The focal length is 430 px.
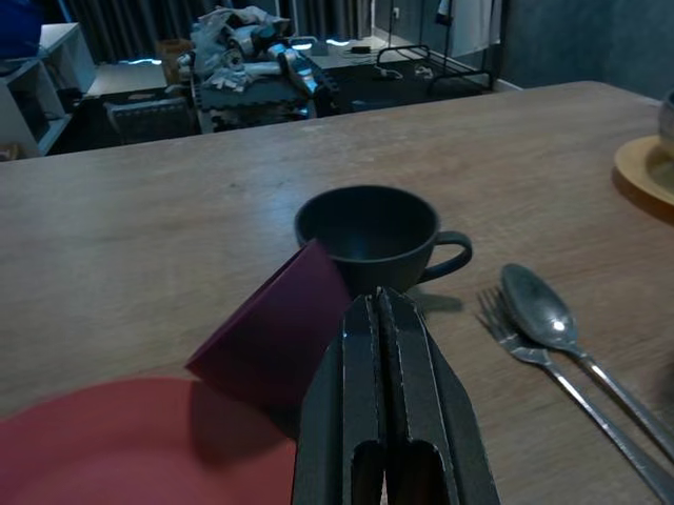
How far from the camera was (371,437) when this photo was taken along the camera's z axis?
66 mm

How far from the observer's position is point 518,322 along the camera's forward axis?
0.932 ft

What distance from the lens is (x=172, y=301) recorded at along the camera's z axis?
0.33 meters

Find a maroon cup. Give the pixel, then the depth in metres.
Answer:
(275, 330), 0.195 metres

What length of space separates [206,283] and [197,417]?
0.14m

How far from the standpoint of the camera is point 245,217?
430 mm

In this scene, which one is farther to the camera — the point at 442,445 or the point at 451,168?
the point at 451,168

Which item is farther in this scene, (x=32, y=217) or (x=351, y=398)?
(x=32, y=217)

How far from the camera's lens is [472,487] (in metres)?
0.06

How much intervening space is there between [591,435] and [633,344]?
0.08m

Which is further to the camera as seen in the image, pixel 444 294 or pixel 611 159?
pixel 611 159

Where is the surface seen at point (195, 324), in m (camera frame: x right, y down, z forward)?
(-0.105, 0.051, 0.312)

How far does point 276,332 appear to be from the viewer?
195 millimetres

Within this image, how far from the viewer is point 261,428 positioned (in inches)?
8.89

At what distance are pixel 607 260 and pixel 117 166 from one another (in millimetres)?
545

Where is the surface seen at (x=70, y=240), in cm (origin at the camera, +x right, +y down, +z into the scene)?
(-25.9, -1.3, 41.2)

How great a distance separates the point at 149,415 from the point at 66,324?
13.4 centimetres

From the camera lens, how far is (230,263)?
37.0cm
